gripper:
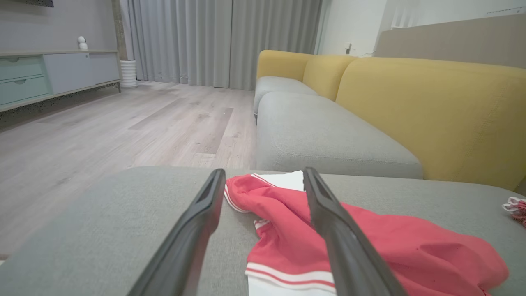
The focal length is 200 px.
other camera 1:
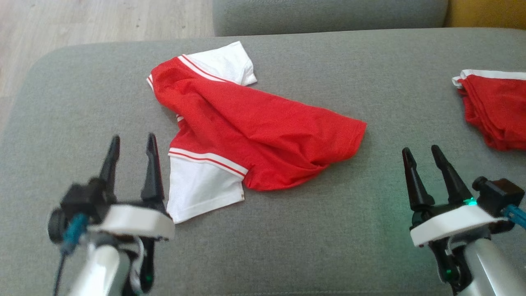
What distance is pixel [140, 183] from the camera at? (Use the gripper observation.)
0.39 m
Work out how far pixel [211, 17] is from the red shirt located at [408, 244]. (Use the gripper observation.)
3.90 m
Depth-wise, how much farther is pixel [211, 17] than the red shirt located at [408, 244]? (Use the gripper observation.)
2.94 m
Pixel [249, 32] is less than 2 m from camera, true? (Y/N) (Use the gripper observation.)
N
